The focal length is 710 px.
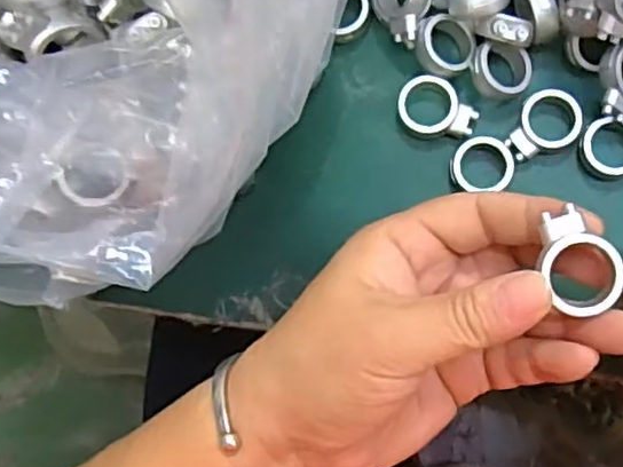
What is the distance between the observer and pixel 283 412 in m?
0.23

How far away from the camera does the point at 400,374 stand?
0.22m

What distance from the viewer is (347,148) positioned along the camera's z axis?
1.028 ft

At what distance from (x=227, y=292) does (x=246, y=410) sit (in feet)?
0.28

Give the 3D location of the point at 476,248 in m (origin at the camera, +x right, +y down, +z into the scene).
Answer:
(0.058, 0.005, 0.238)

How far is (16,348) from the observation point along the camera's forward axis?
1.11 metres

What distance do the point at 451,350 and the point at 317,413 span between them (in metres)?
0.05

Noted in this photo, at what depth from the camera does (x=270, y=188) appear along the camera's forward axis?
1.039 ft

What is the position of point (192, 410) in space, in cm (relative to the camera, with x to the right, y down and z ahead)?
(-3.7, 5.8, 24.5)

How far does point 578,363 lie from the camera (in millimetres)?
211

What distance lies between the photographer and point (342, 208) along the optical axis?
0.31 metres

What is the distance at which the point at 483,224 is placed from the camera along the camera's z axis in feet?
0.77

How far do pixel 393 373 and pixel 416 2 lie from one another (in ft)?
0.52

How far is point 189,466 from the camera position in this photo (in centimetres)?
23.8

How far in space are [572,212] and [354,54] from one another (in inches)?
5.68

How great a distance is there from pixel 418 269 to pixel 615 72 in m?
0.12

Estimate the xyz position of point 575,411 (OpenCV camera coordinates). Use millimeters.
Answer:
(288, 193, 735)
